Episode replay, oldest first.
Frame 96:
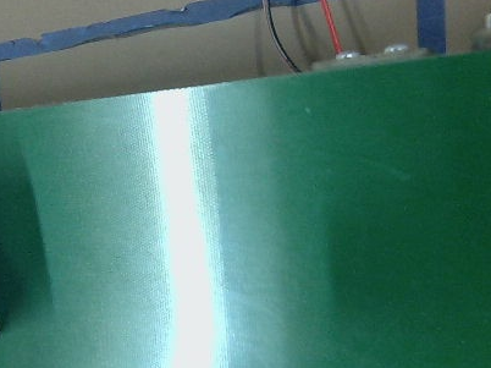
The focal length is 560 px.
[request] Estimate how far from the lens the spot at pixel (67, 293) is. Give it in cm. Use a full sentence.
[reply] The depth at the spot at pixel (67, 293) is 22.0 cm.
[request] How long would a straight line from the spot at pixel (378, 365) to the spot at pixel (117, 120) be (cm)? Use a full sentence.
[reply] The spot at pixel (378, 365) and the spot at pixel (117, 120) are 11.9 cm apart.
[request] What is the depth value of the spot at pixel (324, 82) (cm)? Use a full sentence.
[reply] Measured from the camera, the spot at pixel (324, 82) is 16.8 cm away.
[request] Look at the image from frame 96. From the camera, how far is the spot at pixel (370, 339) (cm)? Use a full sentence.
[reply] Relative to the camera, the spot at pixel (370, 339) sits at a depth of 17.2 cm.
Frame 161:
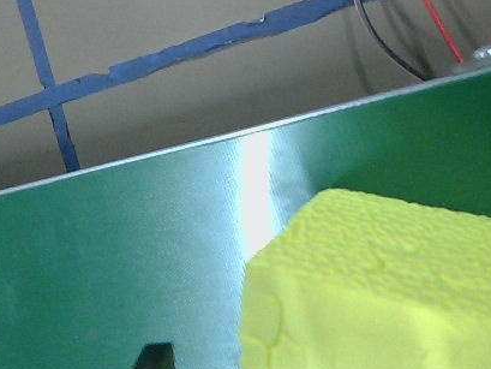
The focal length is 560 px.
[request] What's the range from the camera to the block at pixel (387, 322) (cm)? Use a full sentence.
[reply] The block at pixel (387, 322) appears at a camera distance of 10.8 cm.
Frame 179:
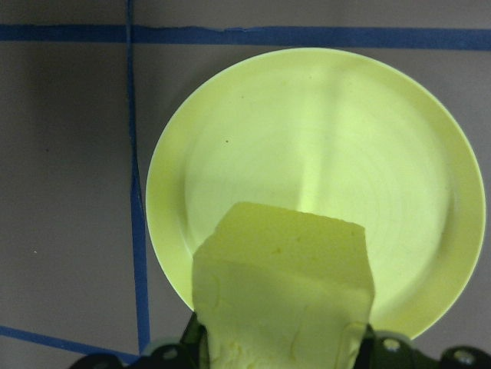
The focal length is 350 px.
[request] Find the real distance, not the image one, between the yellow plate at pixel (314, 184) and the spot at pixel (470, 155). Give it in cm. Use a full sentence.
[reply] The distance of the yellow plate at pixel (314, 184) from the spot at pixel (470, 155) is about 9.0 cm.
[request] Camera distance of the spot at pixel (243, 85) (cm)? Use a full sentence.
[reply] In this image, the depth of the spot at pixel (243, 85) is roughly 22.2 cm.
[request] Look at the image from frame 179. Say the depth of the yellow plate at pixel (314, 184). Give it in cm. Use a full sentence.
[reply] The yellow plate at pixel (314, 184) lies at roughly 23.1 cm from the camera.
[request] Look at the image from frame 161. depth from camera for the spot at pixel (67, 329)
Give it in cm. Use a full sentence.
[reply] The range from the camera to the spot at pixel (67, 329) is 23.1 cm.
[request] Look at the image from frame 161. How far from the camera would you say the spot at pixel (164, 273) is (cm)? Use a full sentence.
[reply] The range from the camera to the spot at pixel (164, 273) is 20.3 cm.
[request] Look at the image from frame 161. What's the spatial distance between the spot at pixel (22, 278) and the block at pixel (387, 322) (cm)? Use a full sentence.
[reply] The direct distance between the spot at pixel (22, 278) and the block at pixel (387, 322) works out to 17.4 cm.
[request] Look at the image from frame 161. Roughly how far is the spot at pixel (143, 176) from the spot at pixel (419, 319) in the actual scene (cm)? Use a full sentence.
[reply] From the spot at pixel (143, 176) to the spot at pixel (419, 319) it is 11.8 cm.
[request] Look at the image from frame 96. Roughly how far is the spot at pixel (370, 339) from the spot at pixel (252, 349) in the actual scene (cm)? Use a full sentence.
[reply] The estimated distance from the spot at pixel (252, 349) to the spot at pixel (370, 339) is 4.0 cm.
